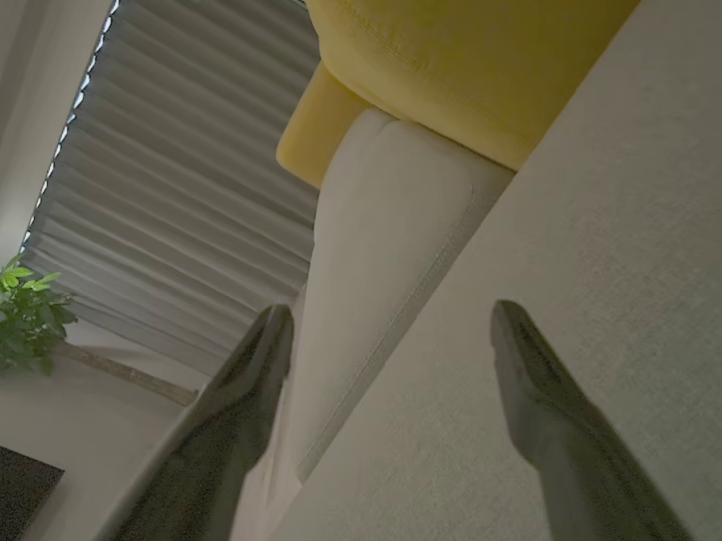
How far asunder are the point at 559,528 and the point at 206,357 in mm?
4508

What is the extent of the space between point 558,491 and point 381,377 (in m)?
0.428

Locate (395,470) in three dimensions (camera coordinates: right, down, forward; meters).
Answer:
(0.024, 0.139, 0.337)

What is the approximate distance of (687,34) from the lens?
0.287m

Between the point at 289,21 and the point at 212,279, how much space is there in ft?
6.720

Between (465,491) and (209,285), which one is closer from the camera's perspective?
(465,491)

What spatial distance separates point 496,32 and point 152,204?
3820 millimetres

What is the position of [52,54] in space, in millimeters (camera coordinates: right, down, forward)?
(-2142, -1504, 3488)

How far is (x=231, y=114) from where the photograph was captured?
3674 millimetres

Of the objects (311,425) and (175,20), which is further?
(175,20)

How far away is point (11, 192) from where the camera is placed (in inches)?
149.74

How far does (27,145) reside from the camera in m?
3.690

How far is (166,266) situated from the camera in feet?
13.270

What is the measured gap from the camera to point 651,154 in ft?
0.846

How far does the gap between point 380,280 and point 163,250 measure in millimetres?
3662

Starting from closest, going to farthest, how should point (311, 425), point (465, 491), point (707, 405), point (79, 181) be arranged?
point (707, 405) < point (465, 491) < point (311, 425) < point (79, 181)

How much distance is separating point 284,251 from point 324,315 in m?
3.197

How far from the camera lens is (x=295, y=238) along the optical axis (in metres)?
3.999

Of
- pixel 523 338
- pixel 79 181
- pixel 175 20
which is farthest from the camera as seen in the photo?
pixel 79 181

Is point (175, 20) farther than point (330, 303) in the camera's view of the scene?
Yes

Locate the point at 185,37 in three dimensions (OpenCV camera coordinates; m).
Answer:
(-1.219, -1.628, 3.497)

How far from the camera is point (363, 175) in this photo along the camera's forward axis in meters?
1.332

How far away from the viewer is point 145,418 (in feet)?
11.473
